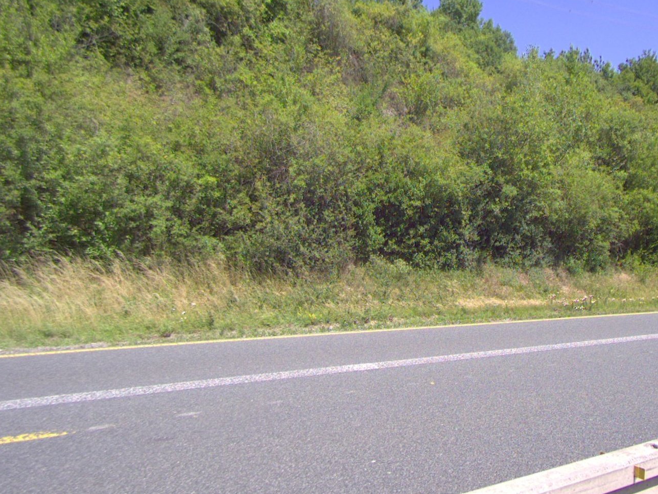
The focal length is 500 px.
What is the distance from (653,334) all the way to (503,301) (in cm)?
421

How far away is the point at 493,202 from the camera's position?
15.4 metres

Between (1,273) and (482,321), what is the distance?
973cm

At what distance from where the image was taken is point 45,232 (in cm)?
1090

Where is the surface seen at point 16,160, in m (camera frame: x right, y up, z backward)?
(-6.61, 1.76, -11.57)

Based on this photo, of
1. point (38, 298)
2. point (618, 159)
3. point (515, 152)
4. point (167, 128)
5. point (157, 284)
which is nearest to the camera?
point (38, 298)

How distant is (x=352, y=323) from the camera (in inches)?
398

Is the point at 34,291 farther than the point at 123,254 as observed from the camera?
No

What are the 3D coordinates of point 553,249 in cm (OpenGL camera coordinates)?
(863, -8, -1855)

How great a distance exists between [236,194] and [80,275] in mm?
3921

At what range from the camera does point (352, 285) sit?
13.2 metres

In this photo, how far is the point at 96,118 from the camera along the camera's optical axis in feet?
45.2

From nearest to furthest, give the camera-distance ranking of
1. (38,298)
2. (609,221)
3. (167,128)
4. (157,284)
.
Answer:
1. (38,298)
2. (157,284)
3. (167,128)
4. (609,221)

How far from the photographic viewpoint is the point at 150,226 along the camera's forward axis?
11101mm

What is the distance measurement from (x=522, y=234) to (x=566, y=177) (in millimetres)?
2898

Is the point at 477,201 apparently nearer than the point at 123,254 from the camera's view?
No

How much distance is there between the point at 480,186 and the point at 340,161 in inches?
185

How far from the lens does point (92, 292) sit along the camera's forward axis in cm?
1058

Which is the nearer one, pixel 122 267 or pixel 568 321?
pixel 568 321

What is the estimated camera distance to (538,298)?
13.3 m

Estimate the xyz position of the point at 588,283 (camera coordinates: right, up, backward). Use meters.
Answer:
(9.03, -1.20, -16.61)

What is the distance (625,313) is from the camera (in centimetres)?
1218

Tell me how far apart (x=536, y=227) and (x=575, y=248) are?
2584 millimetres
